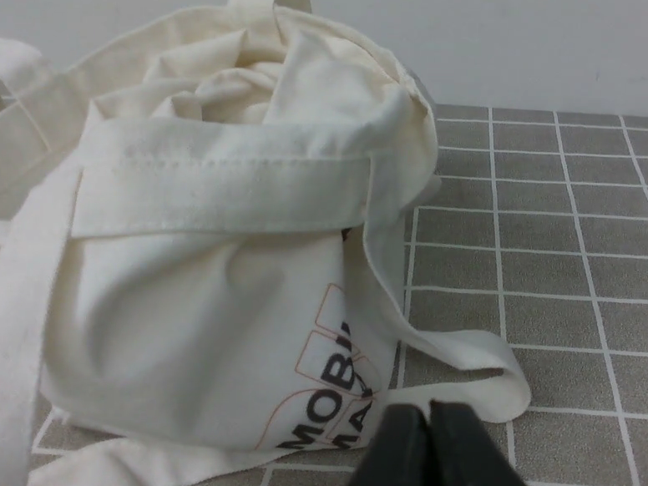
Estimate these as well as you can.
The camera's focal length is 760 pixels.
> In this picture, how far from the camera is point x=193, y=131? Answer in centimeters. Leave out the unit.
24.1
> Distance of point x=628, y=204 from the lens? Answer in centimeters. Leave out the unit.
45.5
> I want to know how far point x=450, y=469 is from the camera. Answer in centimeters. Leave out the unit.
9.1
